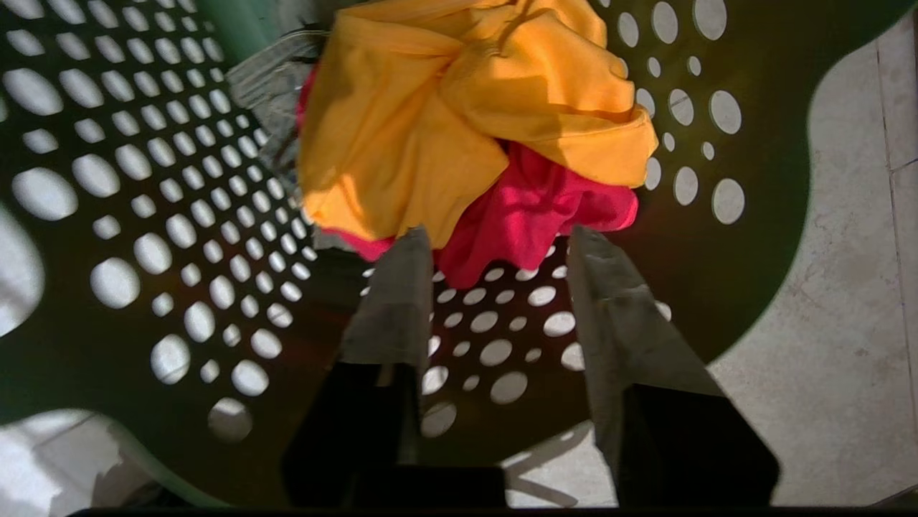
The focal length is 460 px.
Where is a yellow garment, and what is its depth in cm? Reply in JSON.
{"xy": [450, 74], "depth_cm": 25.3}
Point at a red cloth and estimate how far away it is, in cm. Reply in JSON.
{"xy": [543, 199], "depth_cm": 27.9}
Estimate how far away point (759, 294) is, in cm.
19.7
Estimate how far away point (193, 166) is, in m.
0.28
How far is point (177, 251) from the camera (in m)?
0.25
